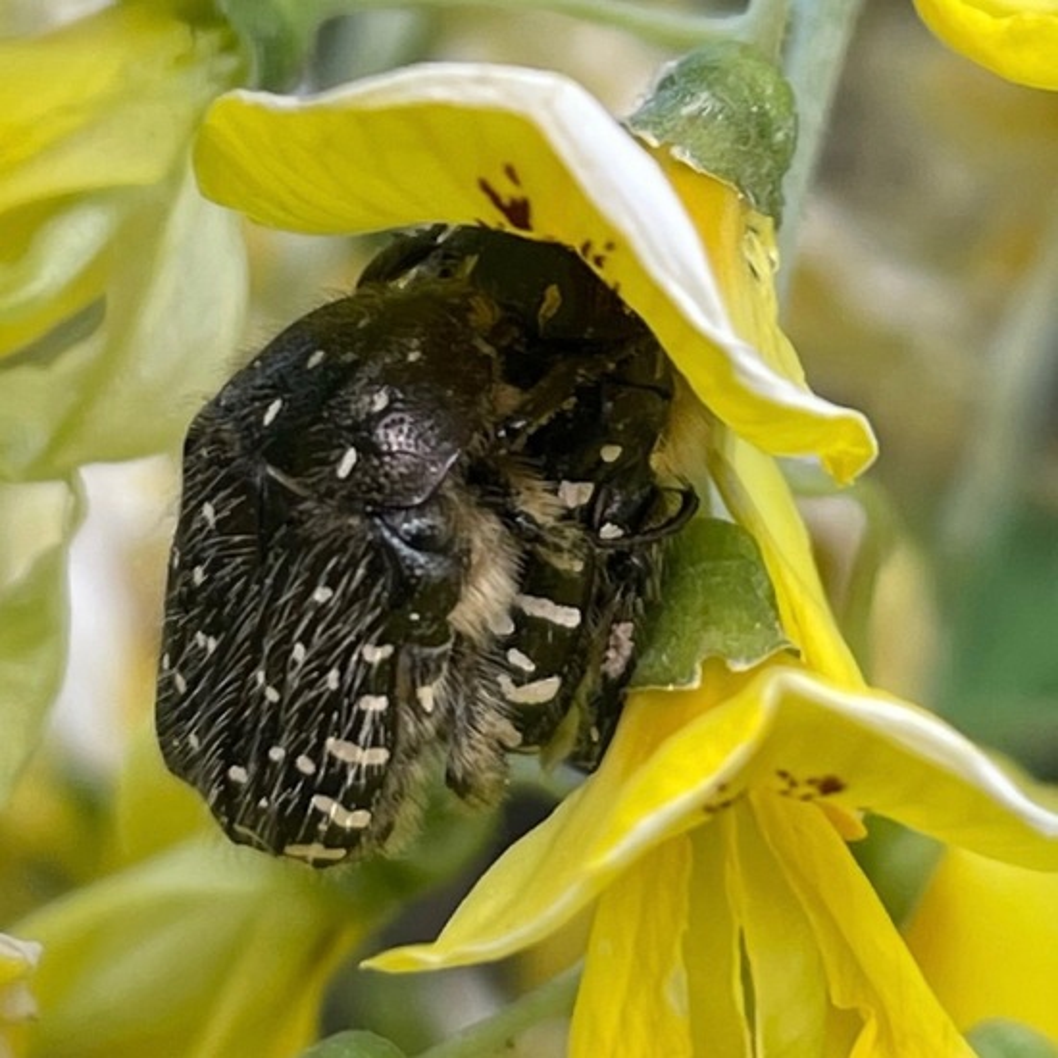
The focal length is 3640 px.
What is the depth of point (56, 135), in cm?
7.0
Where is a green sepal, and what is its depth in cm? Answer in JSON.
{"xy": [726, 120], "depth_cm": 6.3}
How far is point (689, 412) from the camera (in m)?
0.06
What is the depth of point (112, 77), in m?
0.07
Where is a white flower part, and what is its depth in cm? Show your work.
Position in the image: (522, 191)
Edges: (233, 93), (868, 428)
Size in the image = √((868 − 233)² + (428 − 93)²) = 718 px
Actual size ≈ 1.1 cm
Distance = focal length × actual size ÷ size in the image = 3640 × 1.1 ÷ 718 = 5.6 cm
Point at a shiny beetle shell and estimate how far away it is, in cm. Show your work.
Position in the image: (416, 547)
Edges: (243, 841), (578, 258)
Size in the image = √((578 − 243)² + (841 − 258)²) = 672 px
Actual size ≈ 1.2 cm
Distance = focal length × actual size ÷ size in the image = 3640 × 1.2 ÷ 672 = 6.5 cm
